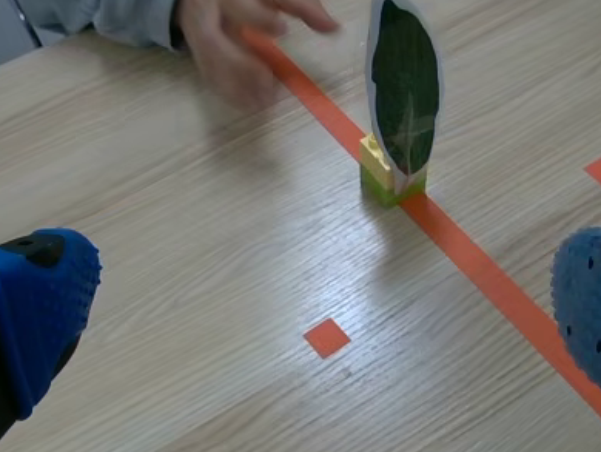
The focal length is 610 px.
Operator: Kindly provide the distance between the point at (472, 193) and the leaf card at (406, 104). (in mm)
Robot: 94
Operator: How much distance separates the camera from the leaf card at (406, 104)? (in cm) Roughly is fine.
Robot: 34
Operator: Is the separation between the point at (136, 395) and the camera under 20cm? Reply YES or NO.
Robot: NO
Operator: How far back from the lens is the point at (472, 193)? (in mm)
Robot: 403
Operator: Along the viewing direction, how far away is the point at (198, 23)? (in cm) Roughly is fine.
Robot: 45
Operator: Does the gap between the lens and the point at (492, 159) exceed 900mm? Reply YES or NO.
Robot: NO
